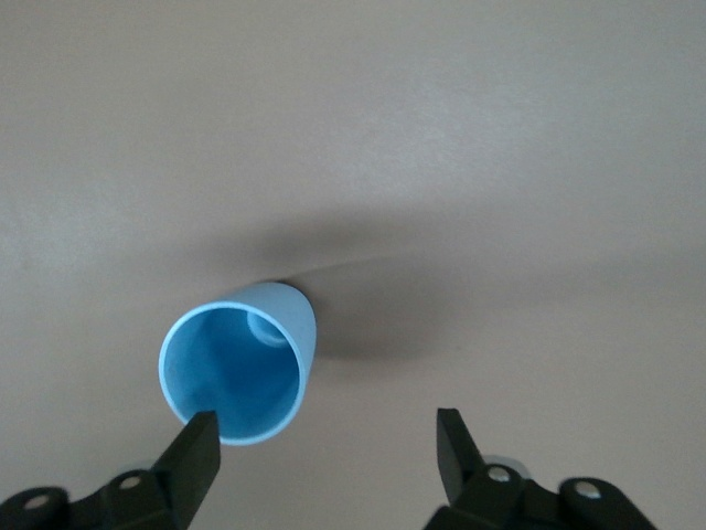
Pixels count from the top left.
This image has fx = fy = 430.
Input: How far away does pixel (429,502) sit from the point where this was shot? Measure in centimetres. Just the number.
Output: 34.8
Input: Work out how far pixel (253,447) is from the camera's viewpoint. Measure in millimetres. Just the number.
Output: 350
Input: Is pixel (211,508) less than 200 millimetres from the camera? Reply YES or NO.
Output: NO
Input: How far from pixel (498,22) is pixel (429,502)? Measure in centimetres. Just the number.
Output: 36.2
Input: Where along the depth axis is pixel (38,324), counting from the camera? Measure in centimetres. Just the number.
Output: 34.1
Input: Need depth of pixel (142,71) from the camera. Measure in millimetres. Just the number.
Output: 298
